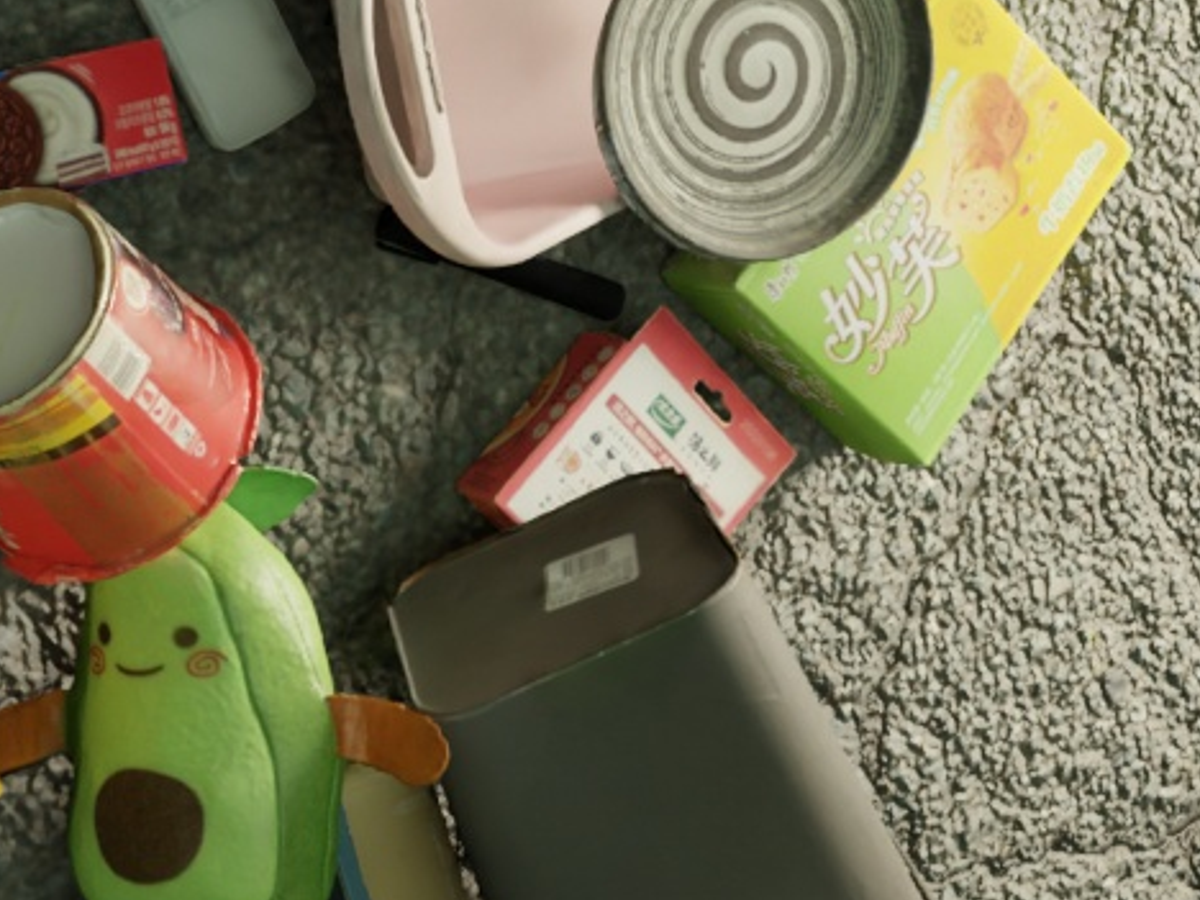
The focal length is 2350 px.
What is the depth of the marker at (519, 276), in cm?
111.1
